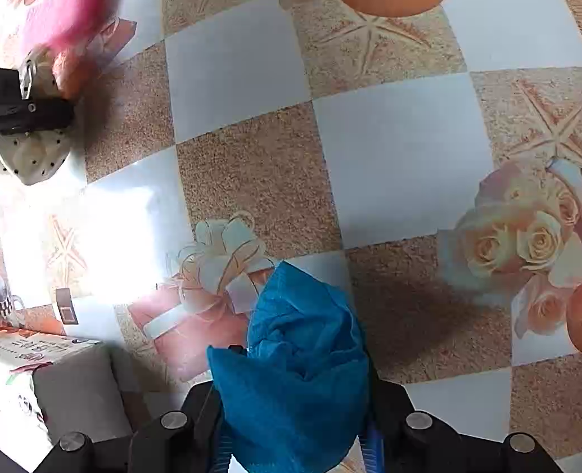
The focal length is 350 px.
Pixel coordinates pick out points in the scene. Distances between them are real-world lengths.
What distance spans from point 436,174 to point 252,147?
0.076 meters

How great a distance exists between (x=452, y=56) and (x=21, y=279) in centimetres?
30.3

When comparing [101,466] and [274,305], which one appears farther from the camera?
[274,305]

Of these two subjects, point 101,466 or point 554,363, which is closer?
point 101,466

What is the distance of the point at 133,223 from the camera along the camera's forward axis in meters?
0.165

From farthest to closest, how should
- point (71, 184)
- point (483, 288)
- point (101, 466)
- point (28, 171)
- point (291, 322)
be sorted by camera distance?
point (71, 184), point (28, 171), point (483, 288), point (291, 322), point (101, 466)

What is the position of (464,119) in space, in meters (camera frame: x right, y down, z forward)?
(0.067, -0.047, 0.118)

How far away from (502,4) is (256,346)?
0.170 m

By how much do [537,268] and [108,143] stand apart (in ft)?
0.703

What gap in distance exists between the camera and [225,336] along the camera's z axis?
0.156m

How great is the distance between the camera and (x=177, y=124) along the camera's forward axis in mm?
152

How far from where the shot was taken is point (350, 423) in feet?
0.248

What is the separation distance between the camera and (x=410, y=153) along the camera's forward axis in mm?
126

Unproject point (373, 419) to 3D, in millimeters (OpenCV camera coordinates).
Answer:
(21, 46, 77)

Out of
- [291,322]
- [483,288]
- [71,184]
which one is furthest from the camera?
[71,184]

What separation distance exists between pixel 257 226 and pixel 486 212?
93 millimetres

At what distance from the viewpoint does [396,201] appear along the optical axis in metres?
0.129

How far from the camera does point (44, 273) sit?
19.4 centimetres

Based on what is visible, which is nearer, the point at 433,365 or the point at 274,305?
the point at 274,305

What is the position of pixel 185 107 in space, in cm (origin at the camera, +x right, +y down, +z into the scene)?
(-4.9, -6.2, 15.1)

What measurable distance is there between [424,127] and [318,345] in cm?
9.0

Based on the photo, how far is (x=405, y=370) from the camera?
134 millimetres

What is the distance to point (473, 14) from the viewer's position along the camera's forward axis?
11.0cm
